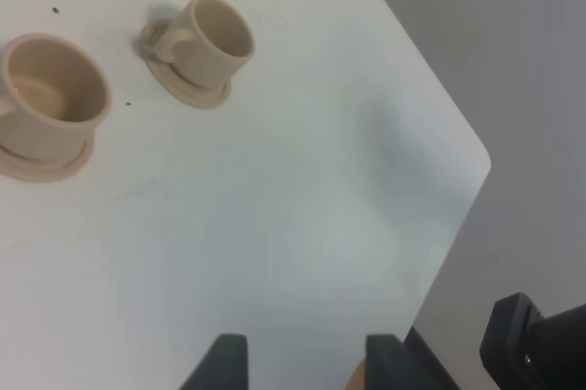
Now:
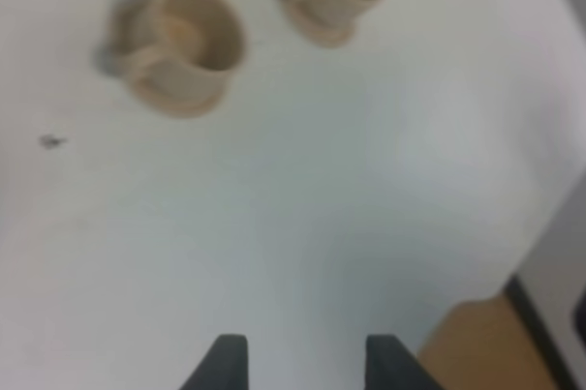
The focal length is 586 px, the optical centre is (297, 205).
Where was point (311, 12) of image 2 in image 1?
[183, 74]
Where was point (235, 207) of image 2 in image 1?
[112, 275]
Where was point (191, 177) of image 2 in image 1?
[55, 244]
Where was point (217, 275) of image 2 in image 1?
[94, 354]
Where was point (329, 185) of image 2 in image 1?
[220, 245]
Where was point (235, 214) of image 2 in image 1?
[113, 282]
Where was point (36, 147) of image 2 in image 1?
out of view
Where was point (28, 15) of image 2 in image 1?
out of view
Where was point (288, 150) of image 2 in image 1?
[170, 211]
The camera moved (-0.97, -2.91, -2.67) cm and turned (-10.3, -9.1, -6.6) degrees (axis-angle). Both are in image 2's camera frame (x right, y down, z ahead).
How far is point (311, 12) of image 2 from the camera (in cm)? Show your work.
Same point in image 1: (183, 74)
Lens distortion: small
Without the rotation = (183, 74) rotated by (10.3, 9.1, 6.6) degrees = (296, -47)
Shift in y = -47 - 12 = -59 px
Pixels from centre = -47 - 205 = -252 px
Depth = (focal length × move down - pixels from centre × move ahead) / shift = (586 × (-2.91) - (-252) × (-2.67)) / (-59) = (-1705.26 - 672.84) / (-59) = -2378.1 / (-59) = 40.3 cm
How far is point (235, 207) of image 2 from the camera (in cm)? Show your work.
Same point in image 1: (112, 275)
Lens distortion: small
Without the rotation = (112, 275) rotated by (10.3, 9.1, 6.6) degrees = (210, 153)
Shift in y = 153 - 207 = -54 px
Pixels from centre = 153 - 205 = -52 px
Depth = (focal length × move down - pixels from centre × move ahead) / shift = (586 × (-2.91) - (-52) × (-2.67)) / (-54) = (-1705.26 - 138.84) / (-54) = -1844.1 / (-54) = 34.1 cm
